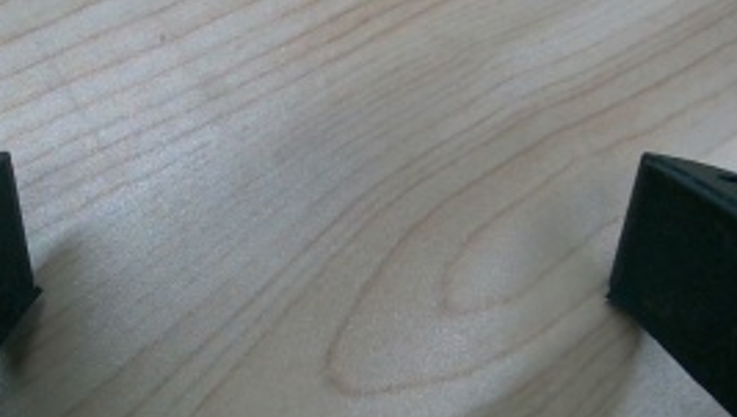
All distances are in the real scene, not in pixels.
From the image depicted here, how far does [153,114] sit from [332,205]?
0.037 metres

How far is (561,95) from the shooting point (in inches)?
4.67

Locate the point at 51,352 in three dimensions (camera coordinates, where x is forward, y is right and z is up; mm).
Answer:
(89, -50, -23)

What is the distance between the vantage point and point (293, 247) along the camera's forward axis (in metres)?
0.101

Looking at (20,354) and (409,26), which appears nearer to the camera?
(20,354)

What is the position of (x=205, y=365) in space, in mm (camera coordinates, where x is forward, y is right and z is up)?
(92, -26, -25)

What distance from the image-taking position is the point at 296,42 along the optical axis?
0.114 m

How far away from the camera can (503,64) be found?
119 millimetres

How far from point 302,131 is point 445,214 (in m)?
0.029

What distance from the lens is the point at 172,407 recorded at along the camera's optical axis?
89mm

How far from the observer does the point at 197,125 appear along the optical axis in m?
0.105

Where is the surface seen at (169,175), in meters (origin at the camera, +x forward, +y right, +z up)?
(0.101, -0.035, 0.006)

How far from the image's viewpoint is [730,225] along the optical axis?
0.248 ft

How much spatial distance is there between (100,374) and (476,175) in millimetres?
72

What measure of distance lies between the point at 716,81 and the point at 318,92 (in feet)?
0.253

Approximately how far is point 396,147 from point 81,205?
56 millimetres

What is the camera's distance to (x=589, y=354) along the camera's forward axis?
0.103 meters

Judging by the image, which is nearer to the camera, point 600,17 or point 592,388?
point 592,388

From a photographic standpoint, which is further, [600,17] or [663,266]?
[600,17]

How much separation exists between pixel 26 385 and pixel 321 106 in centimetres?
6.8

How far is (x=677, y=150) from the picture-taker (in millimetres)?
118
